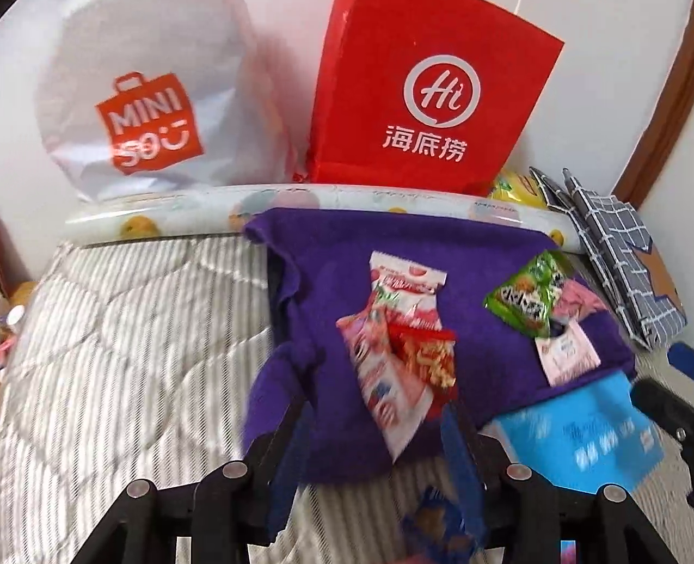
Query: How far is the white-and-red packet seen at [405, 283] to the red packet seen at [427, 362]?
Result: around 7.5 centimeters
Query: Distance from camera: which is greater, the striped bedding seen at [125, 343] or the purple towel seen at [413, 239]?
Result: the purple towel
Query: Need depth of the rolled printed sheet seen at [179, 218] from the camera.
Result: around 27.3 centimeters
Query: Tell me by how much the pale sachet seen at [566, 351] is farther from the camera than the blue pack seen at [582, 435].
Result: around 10.1 centimeters
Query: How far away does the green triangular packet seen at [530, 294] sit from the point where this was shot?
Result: around 24.9 centimeters
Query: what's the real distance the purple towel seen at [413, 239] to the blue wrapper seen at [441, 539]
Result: around 26.8 centimeters
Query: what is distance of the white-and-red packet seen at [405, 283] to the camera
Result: around 26.6 centimeters
